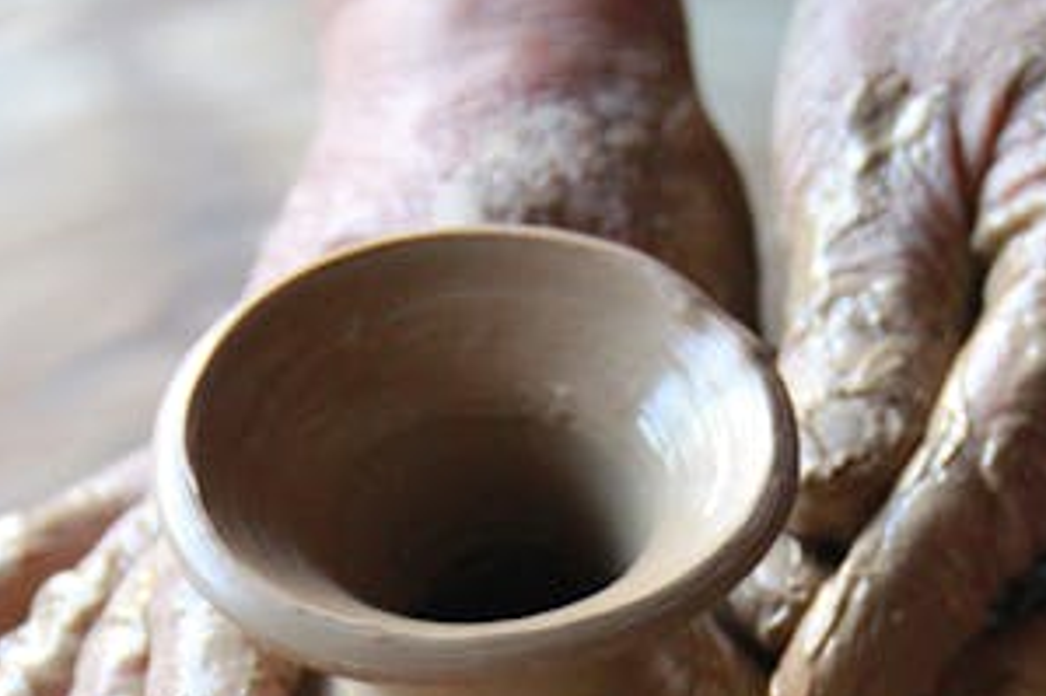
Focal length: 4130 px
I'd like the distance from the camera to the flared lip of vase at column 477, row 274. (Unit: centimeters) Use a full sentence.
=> From where the picture was taken, the flared lip of vase at column 477, row 274 is about 59 cm away.
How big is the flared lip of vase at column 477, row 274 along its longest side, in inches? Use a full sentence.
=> From one end to the other, the flared lip of vase at column 477, row 274 is roughly 3 in.
